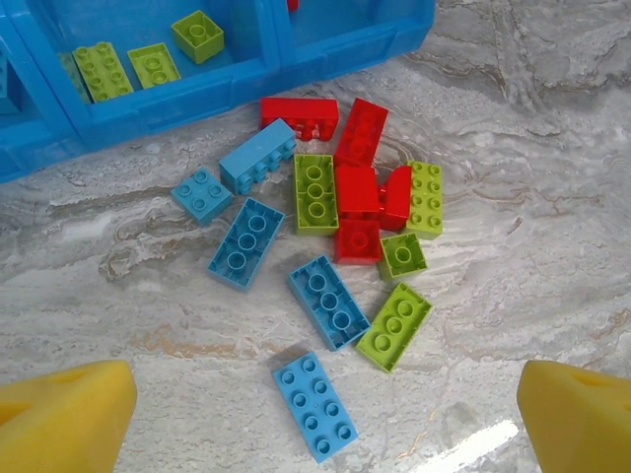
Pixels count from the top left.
What's the distance between the point at (414,405) and the grey marbled worktop seen at (474,443)? (in mm) No need to be exact. If it isn't there, say 'unknown'. Answer: 53 mm
Find the distance between the point at (62,177) and the camera. (in mm) No need to be exact. Answer: 295 mm
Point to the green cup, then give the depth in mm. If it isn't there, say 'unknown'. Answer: unknown
